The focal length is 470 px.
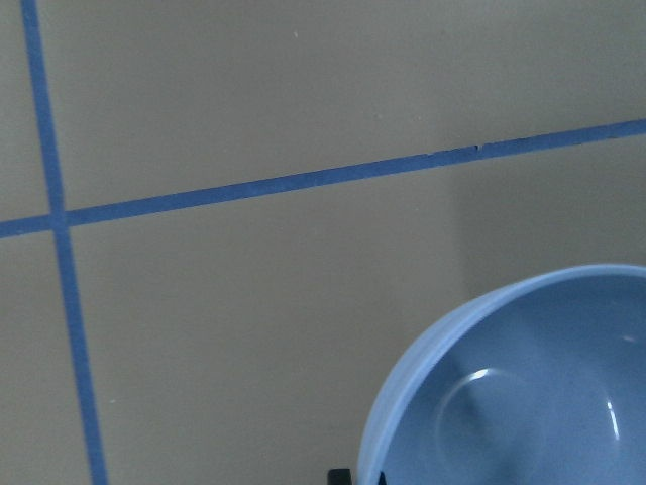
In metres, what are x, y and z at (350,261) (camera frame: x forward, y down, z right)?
(0.297, 0.011, 0.018)

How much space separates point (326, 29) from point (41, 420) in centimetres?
30.3

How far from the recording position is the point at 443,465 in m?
0.194

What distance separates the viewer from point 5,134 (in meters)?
0.295

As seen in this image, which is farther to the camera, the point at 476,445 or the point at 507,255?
the point at 507,255

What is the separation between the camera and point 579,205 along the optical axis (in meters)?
0.303

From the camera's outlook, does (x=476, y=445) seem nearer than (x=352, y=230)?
Yes

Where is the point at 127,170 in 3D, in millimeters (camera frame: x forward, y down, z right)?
(296, -47, -123)

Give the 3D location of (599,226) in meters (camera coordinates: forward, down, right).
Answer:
(0.302, -0.011, 0.178)

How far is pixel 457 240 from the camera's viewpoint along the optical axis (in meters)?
0.299

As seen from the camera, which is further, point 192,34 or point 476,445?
point 192,34

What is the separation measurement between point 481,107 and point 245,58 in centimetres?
15.7

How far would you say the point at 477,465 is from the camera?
0.639ft

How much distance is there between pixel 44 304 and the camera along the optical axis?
0.289 m

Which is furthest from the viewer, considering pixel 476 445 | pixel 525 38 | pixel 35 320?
pixel 525 38

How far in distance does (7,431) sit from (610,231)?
1.305 ft

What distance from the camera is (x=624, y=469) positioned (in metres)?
0.186

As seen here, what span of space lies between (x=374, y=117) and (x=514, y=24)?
0.371 ft

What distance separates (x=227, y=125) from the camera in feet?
0.984

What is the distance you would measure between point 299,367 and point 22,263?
0.184 metres

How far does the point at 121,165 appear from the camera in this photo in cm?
29.6

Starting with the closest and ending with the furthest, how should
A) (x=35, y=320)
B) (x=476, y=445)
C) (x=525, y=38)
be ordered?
(x=476, y=445), (x=35, y=320), (x=525, y=38)
